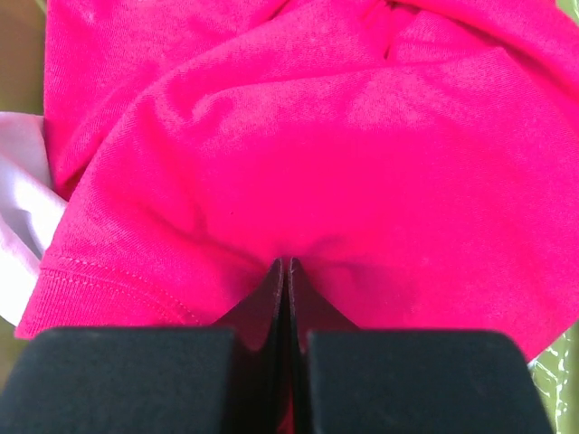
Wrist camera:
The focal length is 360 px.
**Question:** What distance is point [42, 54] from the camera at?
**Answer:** 5 inches

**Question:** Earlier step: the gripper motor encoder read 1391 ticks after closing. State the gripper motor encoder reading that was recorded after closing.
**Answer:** The encoder read 1391 ticks after closing.

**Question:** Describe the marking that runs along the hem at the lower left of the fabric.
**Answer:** Parallel lines of stitching

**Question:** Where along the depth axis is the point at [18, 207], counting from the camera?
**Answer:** 5 inches

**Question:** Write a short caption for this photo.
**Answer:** Gripper pinching bright pink fabric

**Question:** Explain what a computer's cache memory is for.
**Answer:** Cache memory keeps frequently used data close to the processor so it can be accessed faster.

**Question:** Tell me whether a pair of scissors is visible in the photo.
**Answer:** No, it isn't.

